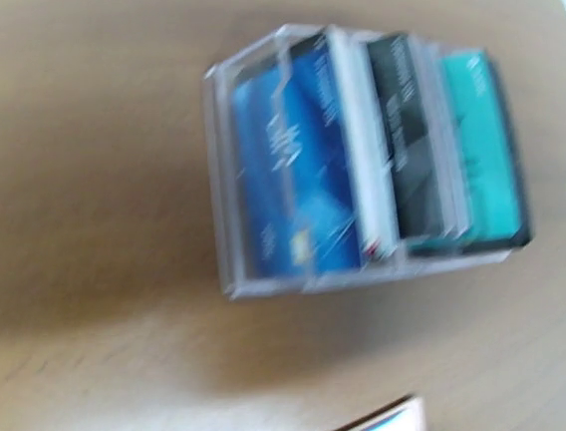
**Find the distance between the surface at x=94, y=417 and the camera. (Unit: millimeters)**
144 mm.

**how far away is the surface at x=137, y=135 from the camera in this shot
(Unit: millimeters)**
171 mm.

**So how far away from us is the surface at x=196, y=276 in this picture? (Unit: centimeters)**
17 cm.

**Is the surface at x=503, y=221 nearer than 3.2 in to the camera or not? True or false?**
False.

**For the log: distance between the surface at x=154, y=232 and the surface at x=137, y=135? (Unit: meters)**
0.04 m.

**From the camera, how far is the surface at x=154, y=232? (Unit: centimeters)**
17 cm.

